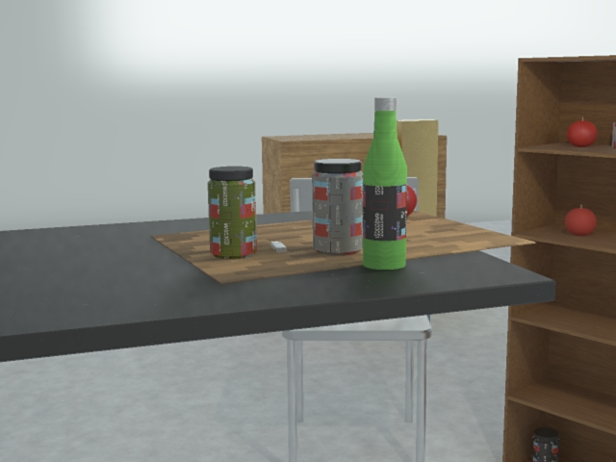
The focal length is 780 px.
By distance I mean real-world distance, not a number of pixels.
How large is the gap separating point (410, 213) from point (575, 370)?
47.38 inches

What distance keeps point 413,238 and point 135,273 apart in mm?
459

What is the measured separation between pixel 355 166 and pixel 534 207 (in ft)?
4.142

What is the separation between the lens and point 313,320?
913mm

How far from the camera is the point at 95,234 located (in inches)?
52.96

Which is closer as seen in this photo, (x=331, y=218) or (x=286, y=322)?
(x=286, y=322)

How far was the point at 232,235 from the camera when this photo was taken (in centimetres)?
112.6

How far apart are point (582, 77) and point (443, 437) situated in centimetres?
122.7

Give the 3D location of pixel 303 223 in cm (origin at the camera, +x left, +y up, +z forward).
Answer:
(0.8, 1.3, 141.0)

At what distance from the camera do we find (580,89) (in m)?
2.225

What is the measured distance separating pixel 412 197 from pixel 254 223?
389 millimetres

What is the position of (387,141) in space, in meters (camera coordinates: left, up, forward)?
(-0.106, 0.120, 1.045)

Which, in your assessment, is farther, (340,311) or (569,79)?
(569,79)

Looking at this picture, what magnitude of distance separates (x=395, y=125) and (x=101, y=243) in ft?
1.741

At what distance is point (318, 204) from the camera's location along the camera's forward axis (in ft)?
3.765

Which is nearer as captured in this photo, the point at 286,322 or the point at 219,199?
the point at 286,322

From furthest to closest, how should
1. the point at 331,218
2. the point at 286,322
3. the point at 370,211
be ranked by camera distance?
the point at 331,218
the point at 370,211
the point at 286,322

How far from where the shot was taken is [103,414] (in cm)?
280.2

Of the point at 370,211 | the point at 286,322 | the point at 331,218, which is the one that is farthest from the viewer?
the point at 331,218

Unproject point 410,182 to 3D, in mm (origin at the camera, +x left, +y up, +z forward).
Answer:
(-335, 159, 2553)

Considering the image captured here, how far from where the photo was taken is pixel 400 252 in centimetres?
106.9

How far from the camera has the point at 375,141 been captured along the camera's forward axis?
1.051 metres

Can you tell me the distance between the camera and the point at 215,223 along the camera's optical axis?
1131mm
